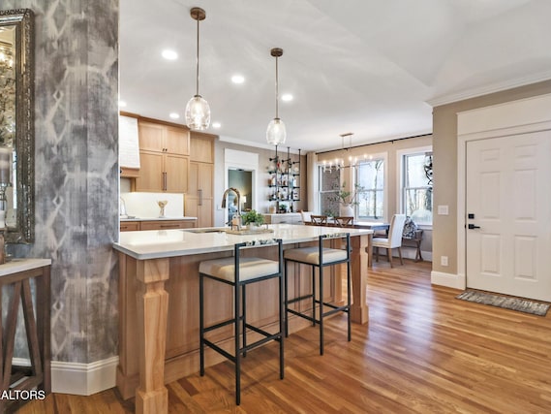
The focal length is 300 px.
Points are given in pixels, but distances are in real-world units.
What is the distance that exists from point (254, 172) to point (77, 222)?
5.84 meters

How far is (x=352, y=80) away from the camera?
3.75 metres

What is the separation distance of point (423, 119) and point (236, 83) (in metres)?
3.50

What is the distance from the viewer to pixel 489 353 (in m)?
2.33

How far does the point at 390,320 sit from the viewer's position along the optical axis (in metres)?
2.98

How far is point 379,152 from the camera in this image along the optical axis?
7.04 meters

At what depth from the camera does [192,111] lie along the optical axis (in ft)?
8.54

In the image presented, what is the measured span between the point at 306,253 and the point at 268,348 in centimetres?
80

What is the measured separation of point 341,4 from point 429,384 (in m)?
2.76

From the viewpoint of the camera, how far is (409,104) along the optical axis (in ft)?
15.1

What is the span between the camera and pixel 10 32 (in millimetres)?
1837

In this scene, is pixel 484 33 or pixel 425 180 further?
pixel 425 180

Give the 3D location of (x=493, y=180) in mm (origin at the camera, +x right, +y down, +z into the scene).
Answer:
(2726, -327, 3864)

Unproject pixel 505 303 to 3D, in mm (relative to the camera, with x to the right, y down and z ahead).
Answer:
(2580, 1086, 3461)

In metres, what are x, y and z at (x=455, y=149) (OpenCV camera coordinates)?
(2.43, -0.77, 4.16)

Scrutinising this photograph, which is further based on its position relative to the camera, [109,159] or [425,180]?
[425,180]

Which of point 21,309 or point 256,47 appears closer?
point 21,309

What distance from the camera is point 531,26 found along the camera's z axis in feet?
9.75

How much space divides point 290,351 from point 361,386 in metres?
0.62

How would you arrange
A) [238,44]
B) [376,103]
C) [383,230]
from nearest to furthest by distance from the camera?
[238,44] → [376,103] → [383,230]

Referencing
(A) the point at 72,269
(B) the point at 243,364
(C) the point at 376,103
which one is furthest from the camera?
(C) the point at 376,103

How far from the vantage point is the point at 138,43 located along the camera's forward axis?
9.51ft

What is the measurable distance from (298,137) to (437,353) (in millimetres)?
5273
